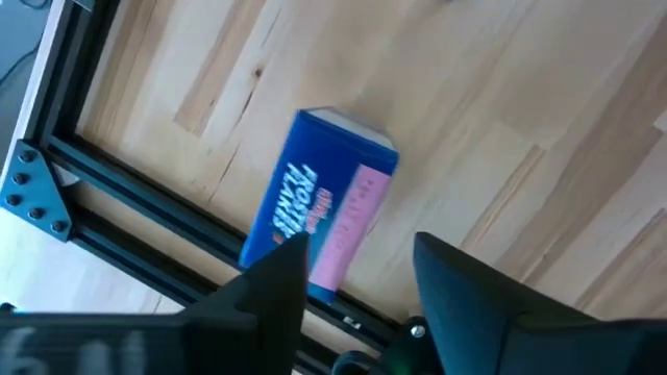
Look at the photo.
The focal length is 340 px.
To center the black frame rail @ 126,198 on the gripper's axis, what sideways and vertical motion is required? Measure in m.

left by 0.172 metres, down by 0.038 metres

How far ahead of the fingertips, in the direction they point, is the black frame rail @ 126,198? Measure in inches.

5.7 inches

